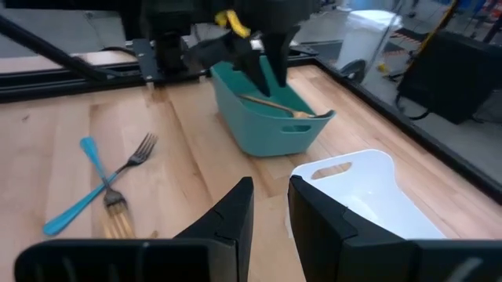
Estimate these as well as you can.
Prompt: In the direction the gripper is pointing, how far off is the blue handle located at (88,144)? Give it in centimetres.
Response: Something like 25.2 centimetres.

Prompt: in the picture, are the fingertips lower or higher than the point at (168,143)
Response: The fingertips are lower in the picture.

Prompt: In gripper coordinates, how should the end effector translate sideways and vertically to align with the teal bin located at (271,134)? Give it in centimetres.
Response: The gripper should go 2.0 centimetres right and 6.0 centimetres down.

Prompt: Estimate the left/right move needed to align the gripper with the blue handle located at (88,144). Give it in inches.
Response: It comes to 9.7 inches left.

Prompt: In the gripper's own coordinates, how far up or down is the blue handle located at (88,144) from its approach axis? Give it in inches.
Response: Move the gripper 3.1 inches down.

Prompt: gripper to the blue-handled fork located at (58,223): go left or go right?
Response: Left!

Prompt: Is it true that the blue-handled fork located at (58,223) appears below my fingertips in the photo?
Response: Yes.

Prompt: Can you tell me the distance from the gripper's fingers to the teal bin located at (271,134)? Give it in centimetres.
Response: Roughly 25.1 centimetres.

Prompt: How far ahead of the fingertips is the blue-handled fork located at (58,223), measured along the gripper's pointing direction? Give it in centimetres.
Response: 13.4 centimetres or so.

